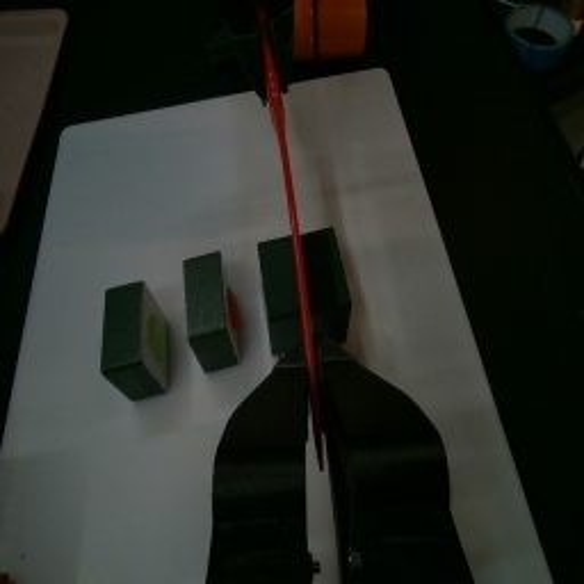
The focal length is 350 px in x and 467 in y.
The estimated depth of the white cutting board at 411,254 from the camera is 7.7 inches.
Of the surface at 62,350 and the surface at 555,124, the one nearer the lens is the surface at 62,350.
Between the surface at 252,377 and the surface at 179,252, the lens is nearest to the surface at 252,377.
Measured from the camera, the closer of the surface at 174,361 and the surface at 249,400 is the surface at 249,400.
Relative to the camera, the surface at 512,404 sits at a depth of 6.5 inches.
